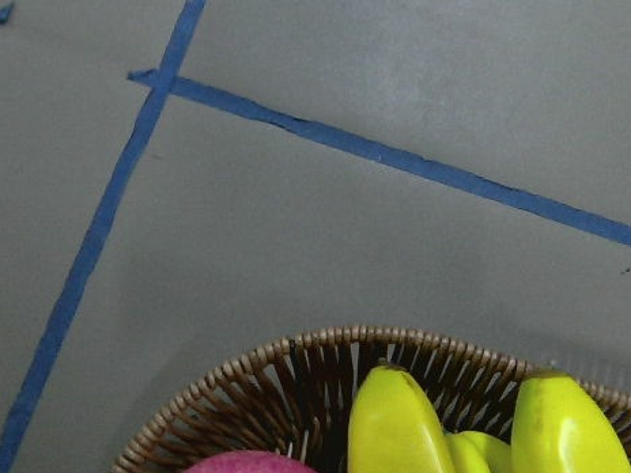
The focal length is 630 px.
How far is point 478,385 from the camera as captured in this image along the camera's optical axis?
0.826ft

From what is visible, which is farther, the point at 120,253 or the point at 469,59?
the point at 469,59

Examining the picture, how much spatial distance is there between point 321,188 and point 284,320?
64 millimetres

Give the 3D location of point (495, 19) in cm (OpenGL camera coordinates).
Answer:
(9.2, 11.1, -32.0)

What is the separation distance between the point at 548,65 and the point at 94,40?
22.7 cm

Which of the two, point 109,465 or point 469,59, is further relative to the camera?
point 469,59

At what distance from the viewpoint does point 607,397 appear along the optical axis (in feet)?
0.808

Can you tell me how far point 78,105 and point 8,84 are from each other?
0.115 feet

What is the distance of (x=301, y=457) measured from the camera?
0.267 metres

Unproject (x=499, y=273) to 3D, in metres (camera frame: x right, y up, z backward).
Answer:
(0.086, -0.017, -0.298)

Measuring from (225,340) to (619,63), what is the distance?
24.0 centimetres

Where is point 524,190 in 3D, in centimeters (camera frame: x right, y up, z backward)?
(10.1, 2.2, -30.5)

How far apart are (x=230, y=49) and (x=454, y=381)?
0.614 feet

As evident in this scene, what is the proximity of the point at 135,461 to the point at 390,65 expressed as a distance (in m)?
0.213

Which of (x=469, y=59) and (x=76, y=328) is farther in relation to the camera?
(x=469, y=59)

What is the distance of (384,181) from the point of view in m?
0.302

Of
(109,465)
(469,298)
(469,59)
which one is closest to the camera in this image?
(109,465)

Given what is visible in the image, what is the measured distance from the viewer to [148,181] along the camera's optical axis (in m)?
0.294

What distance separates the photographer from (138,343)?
282 millimetres

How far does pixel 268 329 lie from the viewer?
286 millimetres

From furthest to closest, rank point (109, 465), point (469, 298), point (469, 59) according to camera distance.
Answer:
point (469, 59) → point (469, 298) → point (109, 465)

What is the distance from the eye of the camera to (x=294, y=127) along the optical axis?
30.3cm

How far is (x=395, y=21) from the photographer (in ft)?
1.037
